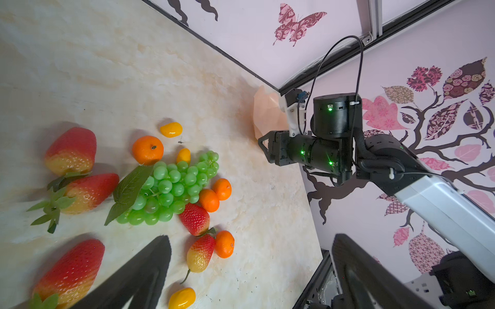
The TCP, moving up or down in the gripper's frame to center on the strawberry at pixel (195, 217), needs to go 136 mm down.
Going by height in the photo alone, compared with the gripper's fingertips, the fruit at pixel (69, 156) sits higher.
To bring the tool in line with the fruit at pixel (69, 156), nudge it left.
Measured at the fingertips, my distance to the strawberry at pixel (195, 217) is 217 mm.
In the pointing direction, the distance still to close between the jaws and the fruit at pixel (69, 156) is 100 mm.
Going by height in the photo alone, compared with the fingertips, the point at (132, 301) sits lower.
